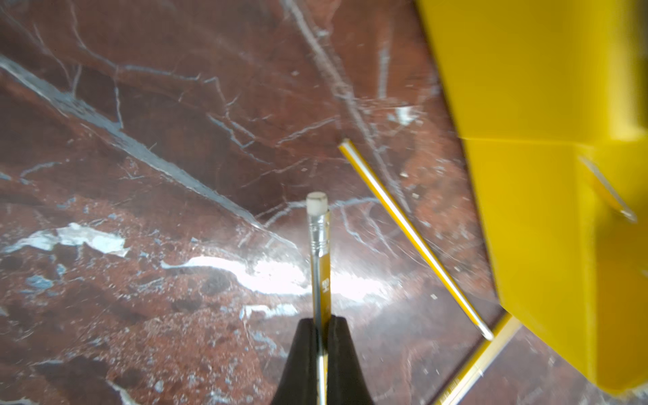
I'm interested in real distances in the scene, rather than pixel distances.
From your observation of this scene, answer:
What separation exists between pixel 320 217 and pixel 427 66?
109 mm

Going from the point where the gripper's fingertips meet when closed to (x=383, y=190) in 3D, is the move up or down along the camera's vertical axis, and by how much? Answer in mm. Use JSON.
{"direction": "up", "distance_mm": 57}

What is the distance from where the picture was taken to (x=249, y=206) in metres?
0.13

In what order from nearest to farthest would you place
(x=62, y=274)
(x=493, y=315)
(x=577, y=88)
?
(x=577, y=88)
(x=62, y=274)
(x=493, y=315)

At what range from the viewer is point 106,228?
0.397 feet

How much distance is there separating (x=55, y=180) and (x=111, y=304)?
0.228 feet

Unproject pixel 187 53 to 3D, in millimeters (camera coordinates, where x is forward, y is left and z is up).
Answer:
(108, 64, 66)

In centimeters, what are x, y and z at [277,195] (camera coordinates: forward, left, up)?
(13.1, 2.6, 0.4)

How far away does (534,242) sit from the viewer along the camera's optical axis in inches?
4.65

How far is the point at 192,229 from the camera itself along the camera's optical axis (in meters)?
0.13

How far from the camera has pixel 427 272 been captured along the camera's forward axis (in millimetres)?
162

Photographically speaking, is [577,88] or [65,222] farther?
[65,222]

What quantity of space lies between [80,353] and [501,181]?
0.26 meters

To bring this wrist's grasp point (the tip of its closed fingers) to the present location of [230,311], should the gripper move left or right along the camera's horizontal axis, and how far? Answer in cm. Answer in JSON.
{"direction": "left", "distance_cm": 5.9}

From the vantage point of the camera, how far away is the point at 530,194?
4.22 inches

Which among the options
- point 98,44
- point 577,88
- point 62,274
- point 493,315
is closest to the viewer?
point 577,88

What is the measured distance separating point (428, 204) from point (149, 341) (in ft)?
0.64

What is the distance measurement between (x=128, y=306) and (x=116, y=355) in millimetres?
35

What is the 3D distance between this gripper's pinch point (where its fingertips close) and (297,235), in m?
0.06

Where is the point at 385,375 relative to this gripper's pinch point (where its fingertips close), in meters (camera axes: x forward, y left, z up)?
(0.085, -0.050, -0.079)

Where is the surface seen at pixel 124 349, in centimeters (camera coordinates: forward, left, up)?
(14.0, 12.2, -8.6)

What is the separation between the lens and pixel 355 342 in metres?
0.17

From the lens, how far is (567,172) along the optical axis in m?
0.09

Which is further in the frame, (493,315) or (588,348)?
(493,315)

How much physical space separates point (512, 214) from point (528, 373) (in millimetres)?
187

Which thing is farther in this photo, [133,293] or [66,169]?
[133,293]

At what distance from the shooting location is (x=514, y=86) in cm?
9.1
